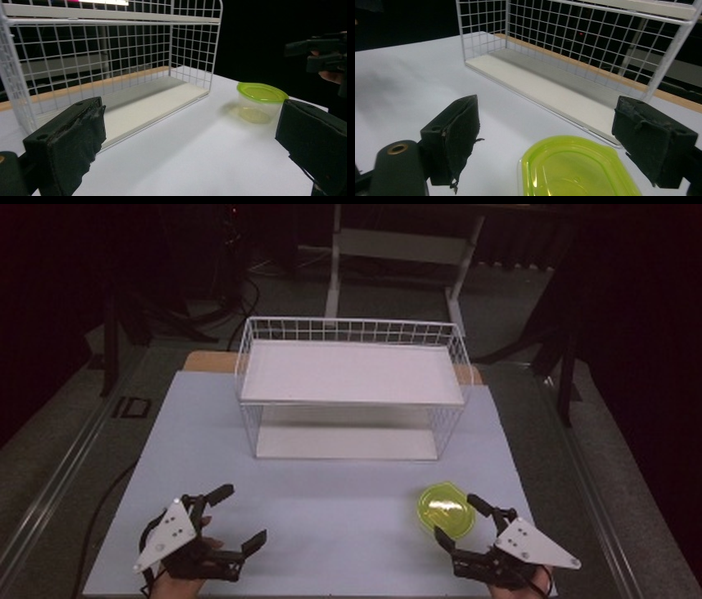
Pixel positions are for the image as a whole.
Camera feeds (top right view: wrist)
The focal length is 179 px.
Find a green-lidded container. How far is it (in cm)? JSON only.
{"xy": [576, 169], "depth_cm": 18.6}
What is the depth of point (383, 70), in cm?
40.7
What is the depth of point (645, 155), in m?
0.07
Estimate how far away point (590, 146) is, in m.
0.20
